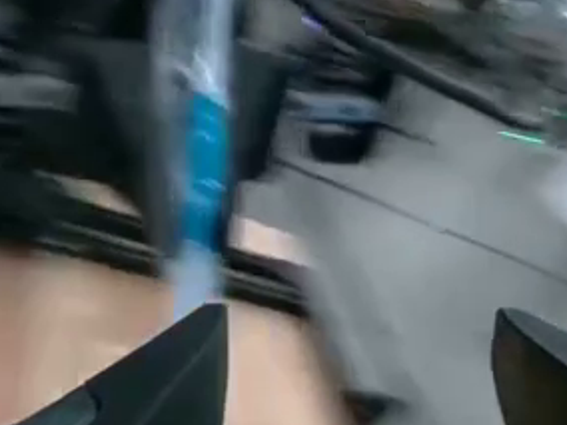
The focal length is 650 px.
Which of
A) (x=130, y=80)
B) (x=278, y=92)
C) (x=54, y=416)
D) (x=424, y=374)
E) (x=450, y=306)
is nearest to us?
(x=54, y=416)

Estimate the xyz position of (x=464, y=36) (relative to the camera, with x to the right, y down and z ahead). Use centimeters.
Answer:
(138.0, -133.9, 492.7)

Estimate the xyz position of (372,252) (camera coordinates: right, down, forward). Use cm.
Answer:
(45.5, 20.4, 330.2)

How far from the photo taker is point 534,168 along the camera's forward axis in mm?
5710

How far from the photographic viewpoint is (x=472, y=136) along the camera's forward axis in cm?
598.2

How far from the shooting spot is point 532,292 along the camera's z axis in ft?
14.240

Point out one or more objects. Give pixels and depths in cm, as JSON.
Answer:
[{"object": "held blue toothbrush", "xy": [202, 80], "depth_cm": 21.1}]

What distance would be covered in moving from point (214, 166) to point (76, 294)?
453 millimetres

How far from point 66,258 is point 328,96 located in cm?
44.5

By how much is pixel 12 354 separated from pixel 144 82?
1.228 ft

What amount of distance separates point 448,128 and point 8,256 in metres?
5.689

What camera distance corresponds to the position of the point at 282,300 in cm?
79.2

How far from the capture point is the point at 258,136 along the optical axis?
24.4 cm

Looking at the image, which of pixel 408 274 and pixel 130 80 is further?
pixel 408 274

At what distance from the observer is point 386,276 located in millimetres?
3181

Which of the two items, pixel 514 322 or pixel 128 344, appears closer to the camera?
pixel 514 322

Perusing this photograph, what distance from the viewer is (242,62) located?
0.774 ft

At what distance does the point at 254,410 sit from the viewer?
2.073 ft
